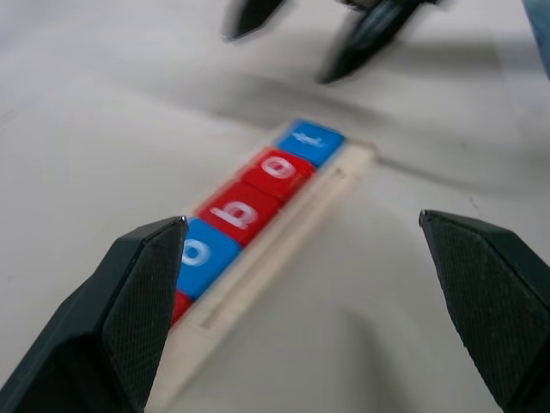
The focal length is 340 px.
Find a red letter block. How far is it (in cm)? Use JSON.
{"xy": [241, 210], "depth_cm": 16.2}
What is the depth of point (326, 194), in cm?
17.7
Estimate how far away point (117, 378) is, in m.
0.06
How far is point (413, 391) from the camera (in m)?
0.11
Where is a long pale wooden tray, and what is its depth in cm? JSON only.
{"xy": [212, 316], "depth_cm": 13.1}
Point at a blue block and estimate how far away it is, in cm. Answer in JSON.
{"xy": [310, 141], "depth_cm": 19.6}
